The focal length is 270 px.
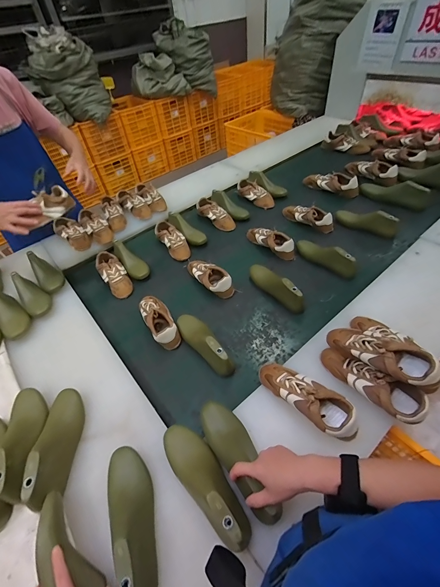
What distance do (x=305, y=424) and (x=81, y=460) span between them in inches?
18.66

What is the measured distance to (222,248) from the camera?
1.110 m

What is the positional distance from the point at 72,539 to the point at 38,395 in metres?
0.309

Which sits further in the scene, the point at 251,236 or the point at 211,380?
the point at 251,236

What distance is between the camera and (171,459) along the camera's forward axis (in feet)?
1.761

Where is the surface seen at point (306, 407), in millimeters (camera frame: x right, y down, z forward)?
(175, 230, 552)

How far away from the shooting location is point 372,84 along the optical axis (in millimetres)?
1667

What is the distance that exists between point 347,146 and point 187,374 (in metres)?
1.581

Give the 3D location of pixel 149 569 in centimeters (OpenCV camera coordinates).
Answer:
(-11.1, 43.6, 43.3)

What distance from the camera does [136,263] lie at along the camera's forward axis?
3.340 feet

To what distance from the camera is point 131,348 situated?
0.813 meters

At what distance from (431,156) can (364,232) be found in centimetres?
85.8

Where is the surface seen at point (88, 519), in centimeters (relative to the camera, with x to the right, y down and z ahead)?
(-23.9, 41.1, 50.0)

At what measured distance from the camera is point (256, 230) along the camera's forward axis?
1.081 m

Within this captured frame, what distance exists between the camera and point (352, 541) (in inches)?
9.56

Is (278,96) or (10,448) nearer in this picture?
(10,448)

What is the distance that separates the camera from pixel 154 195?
4.105 ft

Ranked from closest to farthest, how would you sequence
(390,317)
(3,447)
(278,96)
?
(3,447)
(390,317)
(278,96)

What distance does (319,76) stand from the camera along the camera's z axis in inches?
74.04

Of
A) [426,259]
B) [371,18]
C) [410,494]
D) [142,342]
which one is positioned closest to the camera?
[410,494]

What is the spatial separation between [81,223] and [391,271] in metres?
1.217

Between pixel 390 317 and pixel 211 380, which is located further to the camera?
pixel 390 317

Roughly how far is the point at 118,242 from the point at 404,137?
5.535ft
